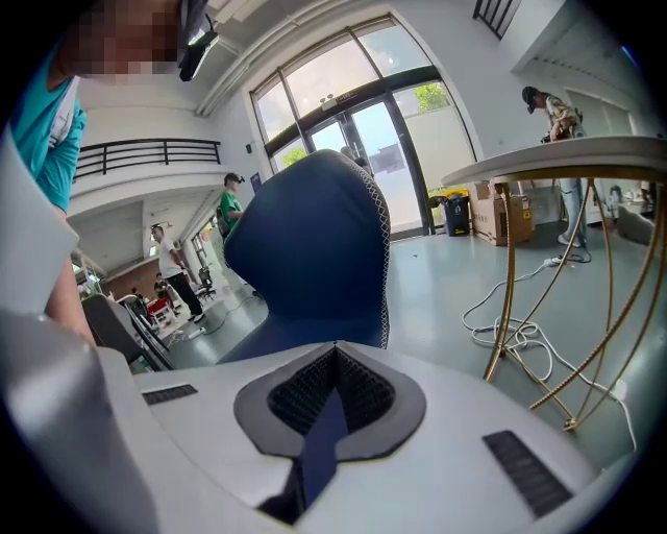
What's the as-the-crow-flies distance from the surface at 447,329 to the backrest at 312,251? 77 cm
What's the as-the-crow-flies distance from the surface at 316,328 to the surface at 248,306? 195 cm
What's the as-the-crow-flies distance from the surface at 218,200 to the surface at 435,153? 476 cm
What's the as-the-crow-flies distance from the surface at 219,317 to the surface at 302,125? 340 cm
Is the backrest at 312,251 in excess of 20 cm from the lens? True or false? True
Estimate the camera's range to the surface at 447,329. 66 cm
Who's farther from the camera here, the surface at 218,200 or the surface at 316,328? The surface at 218,200
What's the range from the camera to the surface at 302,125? 224 cm
